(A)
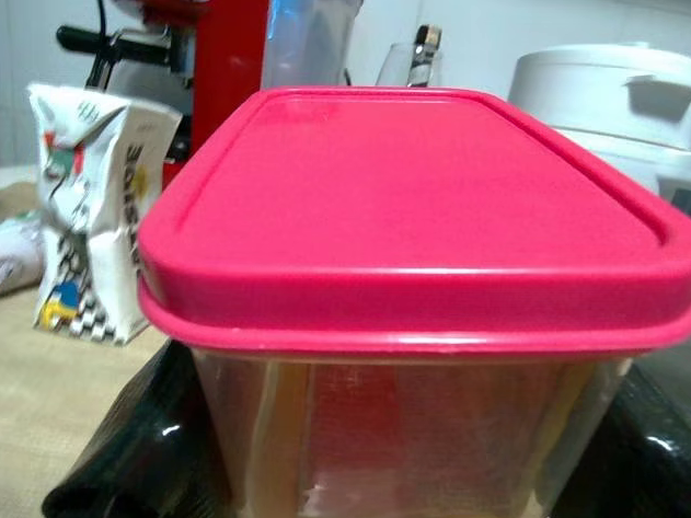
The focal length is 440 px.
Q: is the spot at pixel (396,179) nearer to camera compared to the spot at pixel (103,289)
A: Yep.
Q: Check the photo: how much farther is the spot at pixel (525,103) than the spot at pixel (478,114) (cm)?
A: 35.4 cm.
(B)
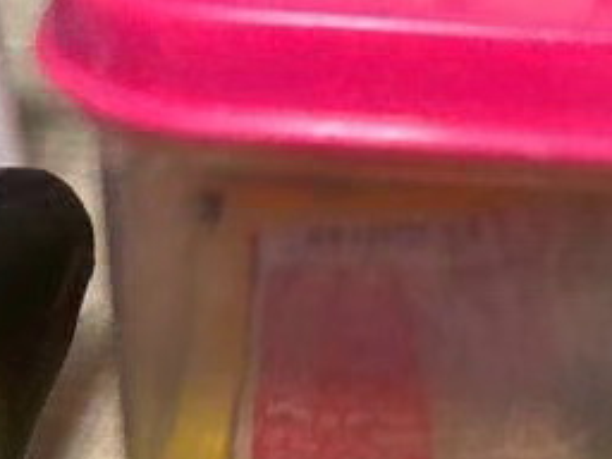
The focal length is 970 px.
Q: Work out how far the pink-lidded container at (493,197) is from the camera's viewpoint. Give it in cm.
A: 6.4 cm.
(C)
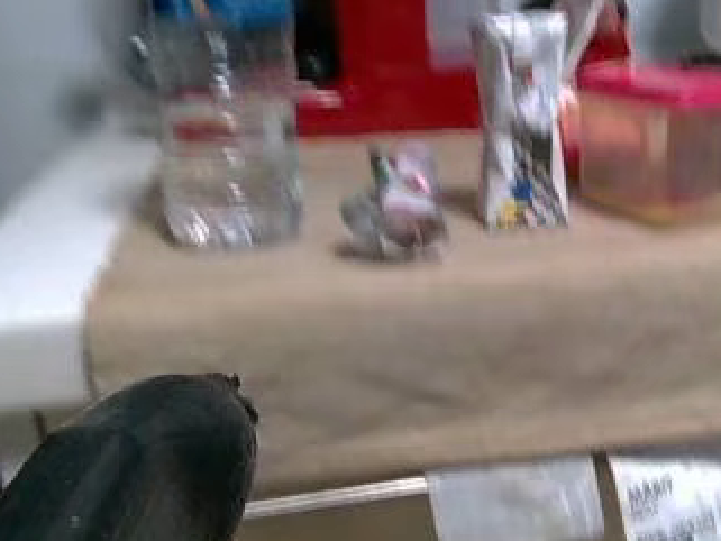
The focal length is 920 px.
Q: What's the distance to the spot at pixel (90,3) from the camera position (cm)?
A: 86.2 cm.
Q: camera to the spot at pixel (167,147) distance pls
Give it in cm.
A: 41.7 cm.
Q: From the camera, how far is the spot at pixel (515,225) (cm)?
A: 42.8 cm.
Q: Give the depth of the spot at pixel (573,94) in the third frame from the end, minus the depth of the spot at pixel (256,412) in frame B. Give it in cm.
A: 32.1 cm.
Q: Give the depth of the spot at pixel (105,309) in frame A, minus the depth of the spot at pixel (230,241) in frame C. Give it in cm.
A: -24.3 cm.
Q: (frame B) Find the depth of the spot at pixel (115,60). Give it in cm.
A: 5.8 cm.
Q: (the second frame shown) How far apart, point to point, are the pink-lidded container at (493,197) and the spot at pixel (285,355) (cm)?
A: 2.1 cm.
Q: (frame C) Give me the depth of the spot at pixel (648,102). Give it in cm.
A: 40.2 cm.
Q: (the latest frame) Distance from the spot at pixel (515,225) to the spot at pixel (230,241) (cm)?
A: 13.0 cm.
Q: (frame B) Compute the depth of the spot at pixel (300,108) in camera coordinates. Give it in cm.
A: 5.7 cm.
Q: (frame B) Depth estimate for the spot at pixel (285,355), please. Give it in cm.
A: 7.5 cm.
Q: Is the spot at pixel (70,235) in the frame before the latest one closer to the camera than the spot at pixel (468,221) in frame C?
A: Yep.
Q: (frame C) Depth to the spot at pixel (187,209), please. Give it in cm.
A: 41.9 cm.
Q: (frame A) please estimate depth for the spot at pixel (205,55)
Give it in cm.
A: 39.8 cm.
